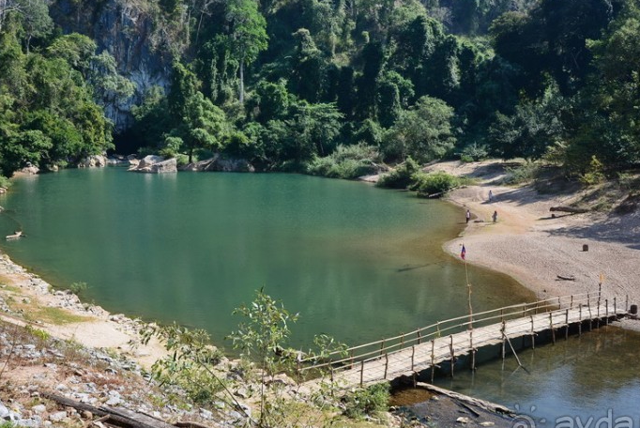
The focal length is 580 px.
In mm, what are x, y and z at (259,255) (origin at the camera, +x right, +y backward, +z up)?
(-3189, -30469, -2194)

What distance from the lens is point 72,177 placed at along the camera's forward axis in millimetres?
60734

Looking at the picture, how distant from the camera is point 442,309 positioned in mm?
23128

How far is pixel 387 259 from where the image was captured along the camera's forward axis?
1203 inches

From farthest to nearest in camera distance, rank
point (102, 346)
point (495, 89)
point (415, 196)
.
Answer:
point (495, 89), point (415, 196), point (102, 346)

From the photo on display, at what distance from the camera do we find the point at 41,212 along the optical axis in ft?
130

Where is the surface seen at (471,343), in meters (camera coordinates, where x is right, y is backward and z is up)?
(4.67, -18.11, -4.00)

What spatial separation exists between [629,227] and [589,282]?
9923 millimetres

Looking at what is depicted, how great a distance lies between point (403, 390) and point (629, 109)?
36.6 m

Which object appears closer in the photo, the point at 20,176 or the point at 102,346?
the point at 102,346

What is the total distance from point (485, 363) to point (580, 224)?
21188mm

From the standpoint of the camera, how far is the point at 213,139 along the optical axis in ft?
255

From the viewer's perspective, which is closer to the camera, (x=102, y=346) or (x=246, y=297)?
(x=102, y=346)

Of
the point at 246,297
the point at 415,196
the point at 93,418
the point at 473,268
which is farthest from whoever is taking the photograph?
the point at 415,196

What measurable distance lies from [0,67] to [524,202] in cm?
5698

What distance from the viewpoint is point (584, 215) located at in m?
38.0

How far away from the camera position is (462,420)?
14.5 metres

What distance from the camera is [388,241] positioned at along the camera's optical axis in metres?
34.6

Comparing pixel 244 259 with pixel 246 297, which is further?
pixel 244 259

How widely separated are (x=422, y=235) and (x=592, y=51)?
1283 inches

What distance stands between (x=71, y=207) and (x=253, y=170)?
3611 cm

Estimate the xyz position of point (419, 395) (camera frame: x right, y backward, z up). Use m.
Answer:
(2.69, -15.96, -4.94)

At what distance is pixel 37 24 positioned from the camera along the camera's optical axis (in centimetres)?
7596
